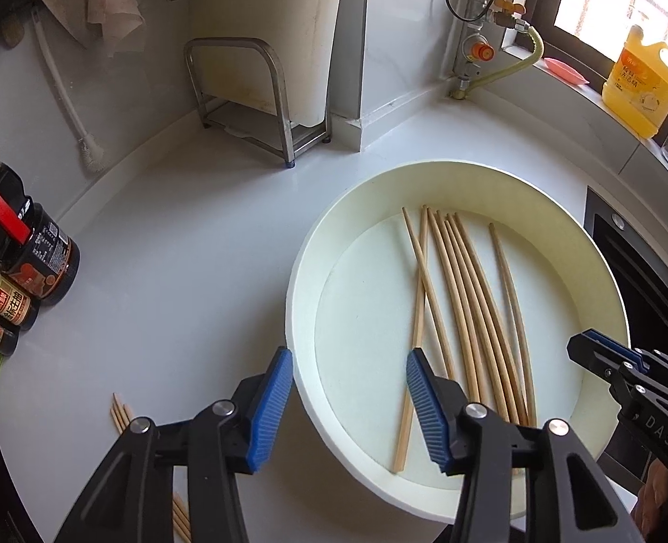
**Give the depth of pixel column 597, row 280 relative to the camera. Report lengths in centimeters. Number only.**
19.4

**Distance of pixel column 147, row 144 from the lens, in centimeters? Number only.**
35.6

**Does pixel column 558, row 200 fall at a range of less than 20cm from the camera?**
No

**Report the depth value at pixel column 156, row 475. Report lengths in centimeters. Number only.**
5.4

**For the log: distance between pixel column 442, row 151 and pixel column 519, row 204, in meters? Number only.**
0.169

